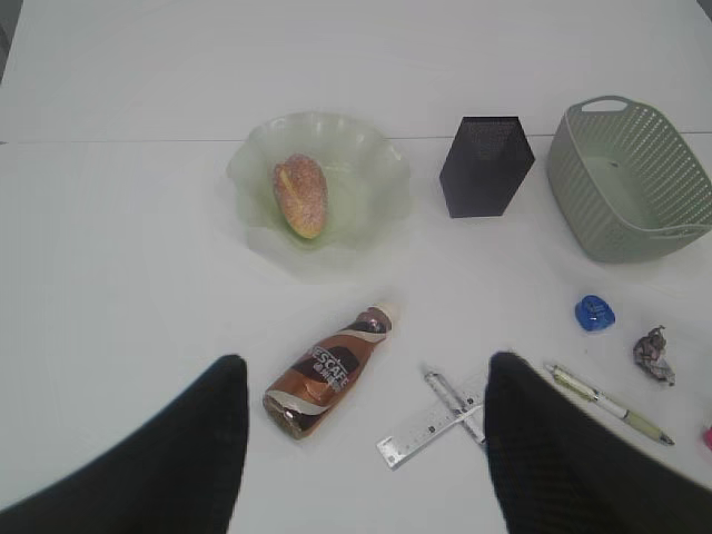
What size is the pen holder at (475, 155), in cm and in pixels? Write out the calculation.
Physical span ~ 12.5 cm
Edges: (487, 117), (487, 216)
Span in the image = 216 - 117 = 99 px
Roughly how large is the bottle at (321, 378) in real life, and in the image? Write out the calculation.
Physical span ~ 16.5 cm
Edges: (277, 423), (393, 306)
Span in the image = sqrt((393 - 277)**2 + (423 - 306)**2) = 165 px
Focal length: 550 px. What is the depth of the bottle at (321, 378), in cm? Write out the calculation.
Depth = focal length * physical span / span in the image = 550 * 16.5 / 165 = 55.0 cm
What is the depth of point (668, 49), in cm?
96.3
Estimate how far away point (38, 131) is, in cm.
69.2
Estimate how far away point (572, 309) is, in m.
0.654
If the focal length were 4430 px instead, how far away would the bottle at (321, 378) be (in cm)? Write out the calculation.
Depth = focal length * physical span / span in the image = 4430 * 16.5 / 165 = 443.0 cm
